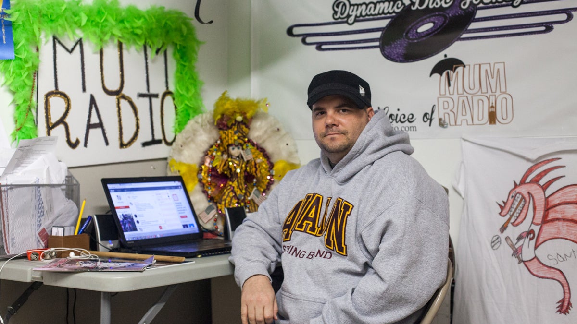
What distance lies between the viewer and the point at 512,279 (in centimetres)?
206

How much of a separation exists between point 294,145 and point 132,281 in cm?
119

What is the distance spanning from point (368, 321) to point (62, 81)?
1.42 meters

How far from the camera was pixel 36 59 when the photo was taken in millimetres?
2020

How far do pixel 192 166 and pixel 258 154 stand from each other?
0.93 feet

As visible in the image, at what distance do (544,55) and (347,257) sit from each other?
1.10 meters

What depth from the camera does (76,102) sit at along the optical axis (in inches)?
86.0

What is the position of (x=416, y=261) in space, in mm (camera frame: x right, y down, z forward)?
(321, 250, 1454)

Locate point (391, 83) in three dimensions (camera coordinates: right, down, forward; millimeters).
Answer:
(431, -327, 2426)

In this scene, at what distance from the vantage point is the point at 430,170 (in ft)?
7.73

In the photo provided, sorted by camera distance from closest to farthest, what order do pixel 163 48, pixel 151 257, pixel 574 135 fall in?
pixel 151 257
pixel 574 135
pixel 163 48

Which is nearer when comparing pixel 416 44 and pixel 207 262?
pixel 207 262

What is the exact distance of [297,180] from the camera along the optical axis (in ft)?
6.28

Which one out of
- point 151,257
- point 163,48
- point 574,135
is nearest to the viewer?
point 151,257

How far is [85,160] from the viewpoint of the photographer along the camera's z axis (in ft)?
7.27

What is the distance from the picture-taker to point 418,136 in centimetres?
238

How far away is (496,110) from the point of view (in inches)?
85.4

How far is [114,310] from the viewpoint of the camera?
7.85ft

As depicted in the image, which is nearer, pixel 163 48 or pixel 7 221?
pixel 7 221

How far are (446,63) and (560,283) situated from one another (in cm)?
91

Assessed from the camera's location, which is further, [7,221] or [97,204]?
[97,204]

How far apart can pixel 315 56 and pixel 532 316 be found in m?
1.40

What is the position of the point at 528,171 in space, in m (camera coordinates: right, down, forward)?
(0.86, 0.03, 2.08)
